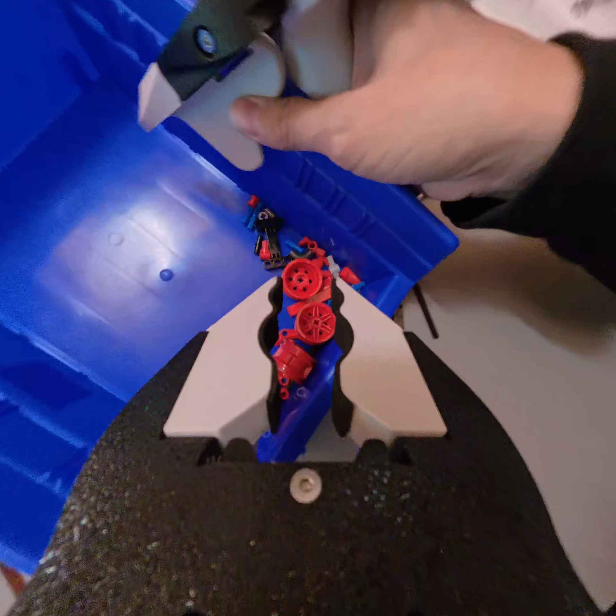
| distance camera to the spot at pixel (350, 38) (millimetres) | 102 |
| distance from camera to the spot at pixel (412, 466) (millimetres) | 57 |
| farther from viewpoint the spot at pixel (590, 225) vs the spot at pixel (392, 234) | spot at pixel (392, 234) |
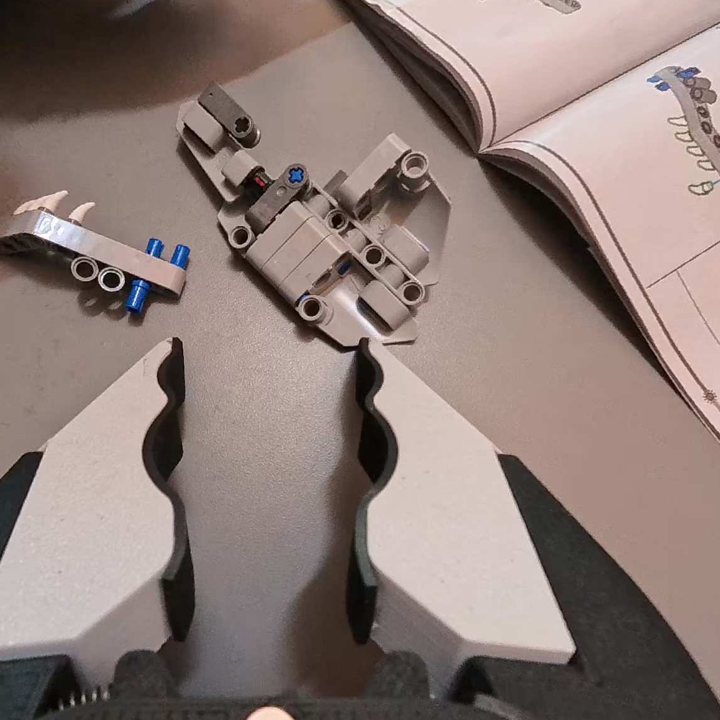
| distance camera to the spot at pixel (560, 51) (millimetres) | 191 |
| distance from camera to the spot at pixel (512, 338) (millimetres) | 169 |
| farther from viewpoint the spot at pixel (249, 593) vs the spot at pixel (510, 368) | spot at pixel (510, 368) |
